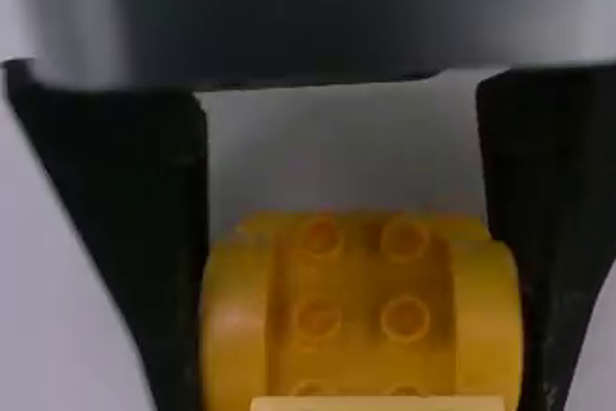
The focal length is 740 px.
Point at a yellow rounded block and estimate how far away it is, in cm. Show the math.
Position in the image: (365, 303)
Edges: (201, 315), (519, 319)
Size in the image = sqrt((519 - 201)^2 + (319 - 315)^2) = 318 px
Real size: about 5.2 cm
Distance = focal length * real size / size in the image = 740 * 5.2 / 318 = 12.1 cm
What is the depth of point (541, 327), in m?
0.134
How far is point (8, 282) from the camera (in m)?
0.164
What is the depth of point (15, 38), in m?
0.198
